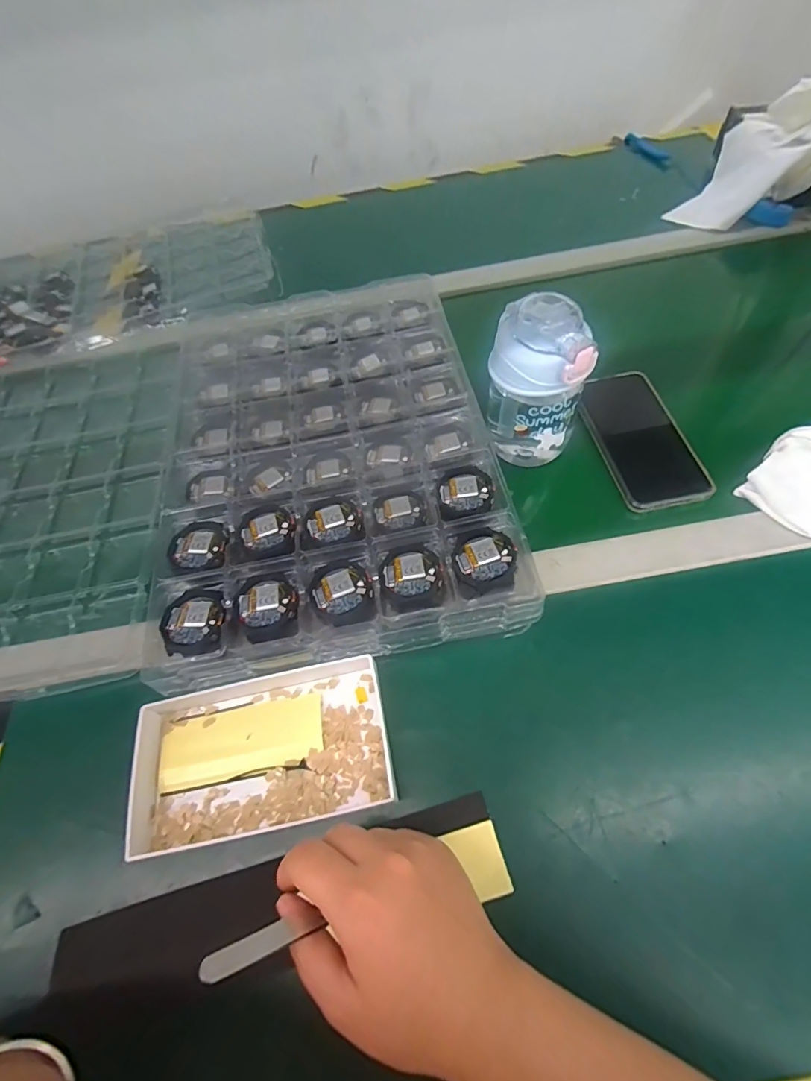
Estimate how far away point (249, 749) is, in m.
0.32
